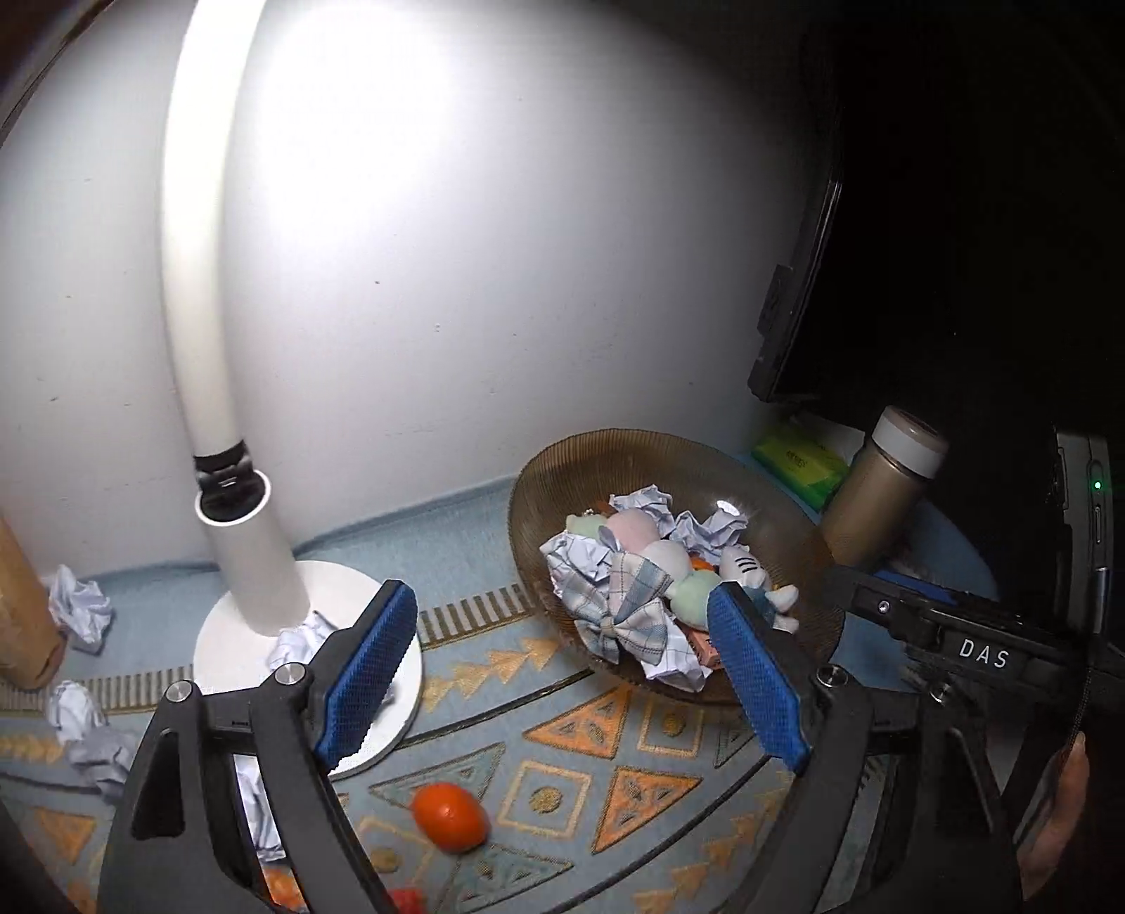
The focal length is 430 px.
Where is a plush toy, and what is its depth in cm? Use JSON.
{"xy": [669, 550], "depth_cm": 30.8}
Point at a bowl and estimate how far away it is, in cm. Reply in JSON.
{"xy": [588, 467], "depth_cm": 39.2}
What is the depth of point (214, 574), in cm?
24.8
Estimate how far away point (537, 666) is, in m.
0.272
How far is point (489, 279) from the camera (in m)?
0.257
